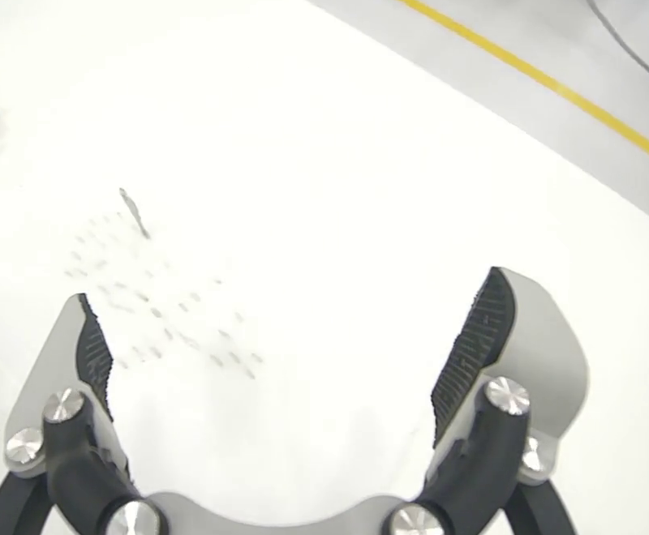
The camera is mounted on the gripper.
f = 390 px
the point at (282, 194) vs the point at (333, 507) nearer camera: The point at (333, 507)
the point at (382, 368) depth from viewpoint: 0.23 metres
distance camera to the point at (401, 189): 0.30 metres
the point at (131, 438) camera distance: 0.19 metres
the point at (508, 69) z-depth: 1.89 metres
camera-to-point at (116, 363) distance: 0.20 metres
Distance (the point at (382, 368), the point at (131, 438)): 0.14 metres
